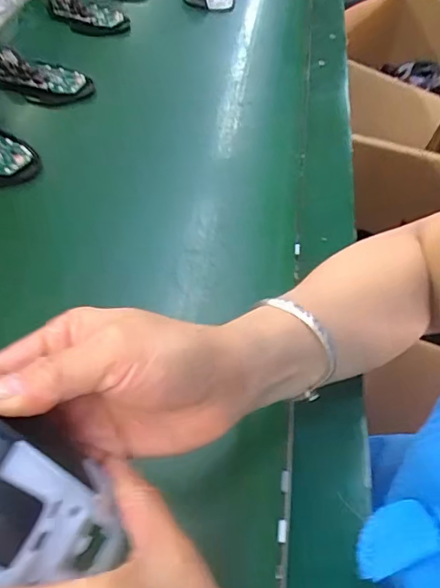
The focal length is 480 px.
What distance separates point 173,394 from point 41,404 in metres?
0.054

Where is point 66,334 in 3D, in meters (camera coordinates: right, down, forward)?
(-0.068, 0.018, 0.212)

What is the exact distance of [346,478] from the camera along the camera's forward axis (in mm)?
292

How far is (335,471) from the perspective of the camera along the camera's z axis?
0.295m

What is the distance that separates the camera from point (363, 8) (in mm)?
1286

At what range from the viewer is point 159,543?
195 millimetres

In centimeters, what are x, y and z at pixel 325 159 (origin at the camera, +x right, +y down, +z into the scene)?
(15.7, -20.0, 74.4)

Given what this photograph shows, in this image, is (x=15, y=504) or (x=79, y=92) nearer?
(x=15, y=504)

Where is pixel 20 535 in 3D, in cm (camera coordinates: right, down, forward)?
(-6.9, 8.4, 16.2)

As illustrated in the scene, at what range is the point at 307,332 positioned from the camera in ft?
0.849

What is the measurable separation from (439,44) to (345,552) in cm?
150.0

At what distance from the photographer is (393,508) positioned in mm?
240

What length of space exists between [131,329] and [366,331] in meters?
0.158

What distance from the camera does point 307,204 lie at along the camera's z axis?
0.822 m

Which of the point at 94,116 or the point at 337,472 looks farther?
the point at 94,116

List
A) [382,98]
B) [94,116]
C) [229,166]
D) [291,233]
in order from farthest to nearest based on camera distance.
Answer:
[382,98] > [291,233] > [229,166] > [94,116]

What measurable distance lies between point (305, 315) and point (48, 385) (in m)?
0.137

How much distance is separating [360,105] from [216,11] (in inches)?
15.52

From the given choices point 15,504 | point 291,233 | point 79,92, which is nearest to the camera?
point 15,504

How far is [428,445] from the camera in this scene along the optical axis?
244mm

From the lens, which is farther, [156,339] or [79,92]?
[79,92]

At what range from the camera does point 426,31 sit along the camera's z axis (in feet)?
4.523

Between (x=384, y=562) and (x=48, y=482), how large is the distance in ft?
0.528
